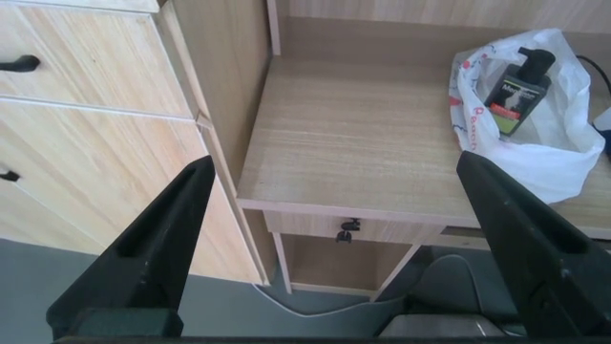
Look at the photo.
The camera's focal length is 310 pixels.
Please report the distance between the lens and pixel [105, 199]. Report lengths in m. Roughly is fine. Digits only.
0.60

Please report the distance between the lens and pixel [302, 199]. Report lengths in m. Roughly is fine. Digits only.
0.43

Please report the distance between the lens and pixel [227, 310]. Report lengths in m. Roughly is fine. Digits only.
1.02

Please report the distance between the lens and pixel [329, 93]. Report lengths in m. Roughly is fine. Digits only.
0.55

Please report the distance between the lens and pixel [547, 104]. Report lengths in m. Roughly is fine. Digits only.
0.53

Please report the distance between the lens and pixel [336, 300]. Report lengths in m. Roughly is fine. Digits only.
1.03

